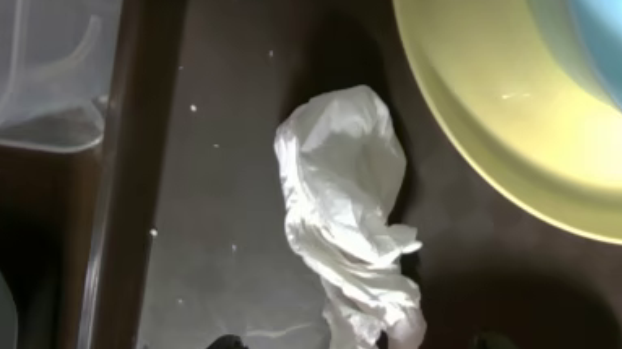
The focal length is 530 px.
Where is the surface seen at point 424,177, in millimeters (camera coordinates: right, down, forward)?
(39, 1, 179)

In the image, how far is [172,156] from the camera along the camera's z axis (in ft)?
0.581

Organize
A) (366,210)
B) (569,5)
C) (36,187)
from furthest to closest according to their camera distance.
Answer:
(36,187)
(366,210)
(569,5)

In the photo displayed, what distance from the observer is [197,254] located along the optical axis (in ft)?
0.601

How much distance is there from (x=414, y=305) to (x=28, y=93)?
0.455ft

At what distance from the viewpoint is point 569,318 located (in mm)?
190

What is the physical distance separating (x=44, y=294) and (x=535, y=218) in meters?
0.172

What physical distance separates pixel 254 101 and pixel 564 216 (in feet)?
0.356

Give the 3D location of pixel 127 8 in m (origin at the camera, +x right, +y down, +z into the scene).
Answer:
(-0.055, -0.050, 0.163)

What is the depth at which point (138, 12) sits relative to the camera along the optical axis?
0.541ft

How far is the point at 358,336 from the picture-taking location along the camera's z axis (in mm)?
164

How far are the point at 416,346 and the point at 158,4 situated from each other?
0.456 feet

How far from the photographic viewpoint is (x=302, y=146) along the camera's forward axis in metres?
0.150

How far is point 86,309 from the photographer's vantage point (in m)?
0.184

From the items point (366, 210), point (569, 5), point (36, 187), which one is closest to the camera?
point (569, 5)

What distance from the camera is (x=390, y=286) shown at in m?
0.167

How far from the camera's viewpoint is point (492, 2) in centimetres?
16.3

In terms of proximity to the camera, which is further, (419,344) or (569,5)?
(419,344)

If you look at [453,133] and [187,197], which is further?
[187,197]

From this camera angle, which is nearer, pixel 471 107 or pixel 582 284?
pixel 471 107

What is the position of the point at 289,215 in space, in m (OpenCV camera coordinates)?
(-0.006, 0.013, 0.172)

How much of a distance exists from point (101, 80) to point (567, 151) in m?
0.154

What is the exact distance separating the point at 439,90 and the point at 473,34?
23mm
